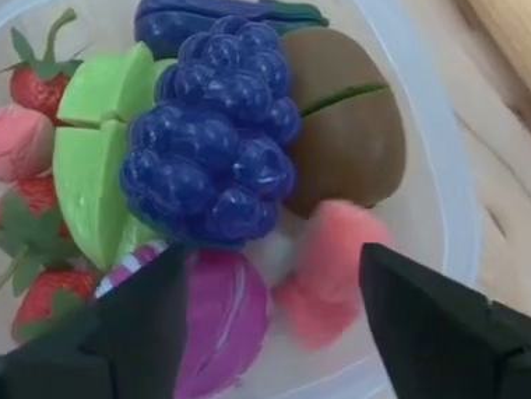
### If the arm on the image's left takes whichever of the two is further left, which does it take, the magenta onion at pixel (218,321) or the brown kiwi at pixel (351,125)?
the magenta onion

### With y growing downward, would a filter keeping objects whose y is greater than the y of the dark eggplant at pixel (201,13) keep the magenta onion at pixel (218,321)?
yes

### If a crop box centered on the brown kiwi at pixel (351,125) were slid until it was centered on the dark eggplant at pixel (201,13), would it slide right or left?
left

